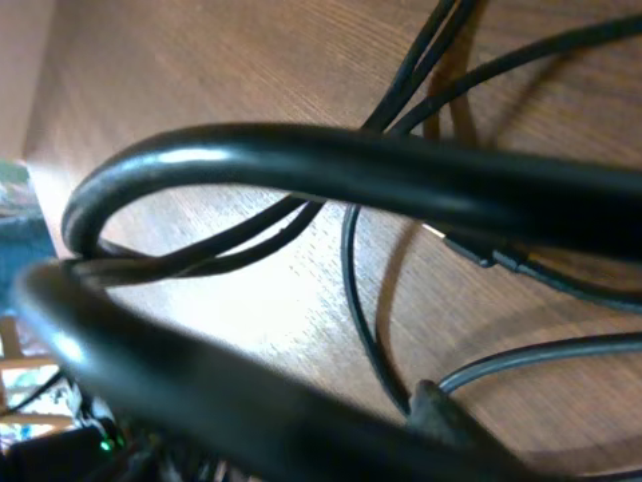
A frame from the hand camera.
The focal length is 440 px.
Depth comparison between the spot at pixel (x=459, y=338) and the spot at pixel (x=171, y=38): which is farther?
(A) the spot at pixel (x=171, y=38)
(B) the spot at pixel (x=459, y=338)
A
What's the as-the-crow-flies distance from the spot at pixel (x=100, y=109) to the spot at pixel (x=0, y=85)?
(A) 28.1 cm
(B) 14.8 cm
A
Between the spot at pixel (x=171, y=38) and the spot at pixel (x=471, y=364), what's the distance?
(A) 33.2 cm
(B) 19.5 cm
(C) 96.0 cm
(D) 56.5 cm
A
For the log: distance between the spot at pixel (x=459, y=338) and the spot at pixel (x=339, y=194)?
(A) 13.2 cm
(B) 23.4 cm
A
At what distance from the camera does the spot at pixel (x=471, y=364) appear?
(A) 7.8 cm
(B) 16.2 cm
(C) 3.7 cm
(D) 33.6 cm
B
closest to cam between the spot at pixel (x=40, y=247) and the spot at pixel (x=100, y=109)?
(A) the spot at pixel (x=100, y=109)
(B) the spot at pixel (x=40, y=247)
A
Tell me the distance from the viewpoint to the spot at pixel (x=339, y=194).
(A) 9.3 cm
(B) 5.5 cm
B
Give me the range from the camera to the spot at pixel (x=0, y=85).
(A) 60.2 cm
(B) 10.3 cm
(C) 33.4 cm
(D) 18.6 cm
A
